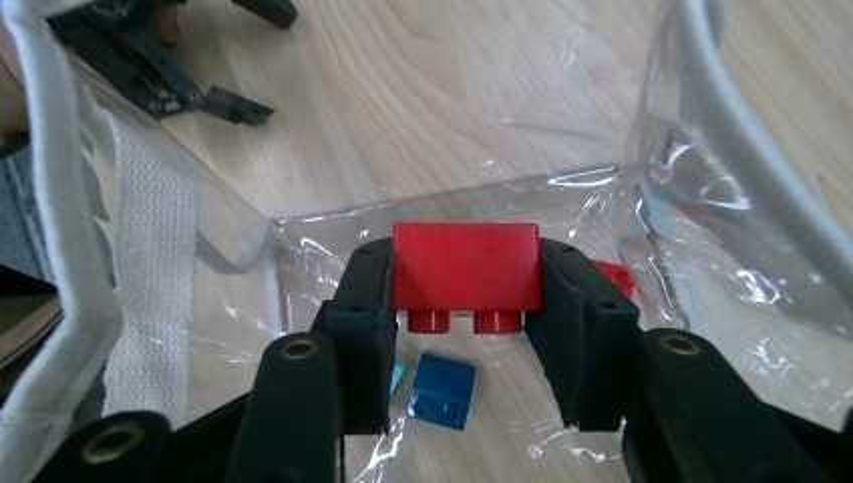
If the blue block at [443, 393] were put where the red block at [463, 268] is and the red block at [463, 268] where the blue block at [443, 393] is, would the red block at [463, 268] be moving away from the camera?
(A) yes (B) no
A
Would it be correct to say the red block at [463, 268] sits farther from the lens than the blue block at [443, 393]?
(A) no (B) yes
A
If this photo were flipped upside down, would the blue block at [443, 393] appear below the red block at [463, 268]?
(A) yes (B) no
B
